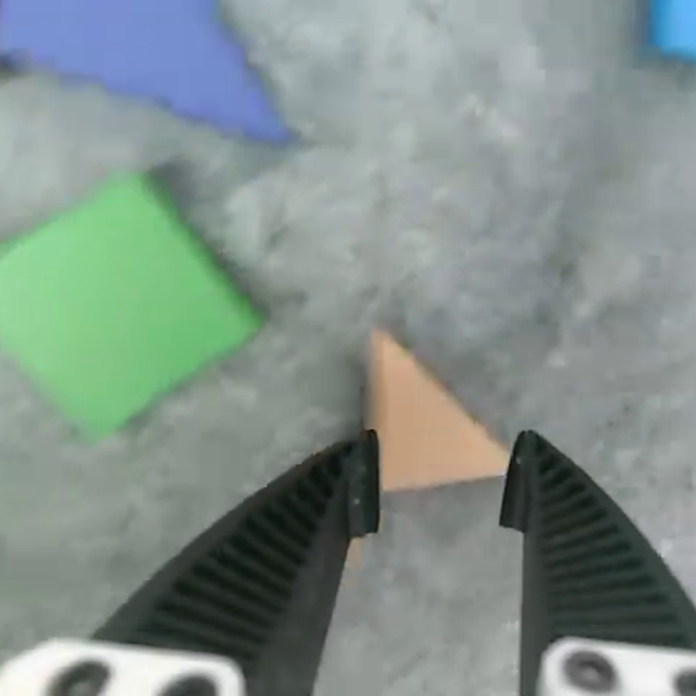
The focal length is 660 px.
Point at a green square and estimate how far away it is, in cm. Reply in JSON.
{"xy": [103, 299], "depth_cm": 11.6}
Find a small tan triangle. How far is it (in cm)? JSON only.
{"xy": [415, 421], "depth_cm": 13.9}
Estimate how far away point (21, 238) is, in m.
0.118
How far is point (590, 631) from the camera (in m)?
0.081
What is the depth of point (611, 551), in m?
0.095
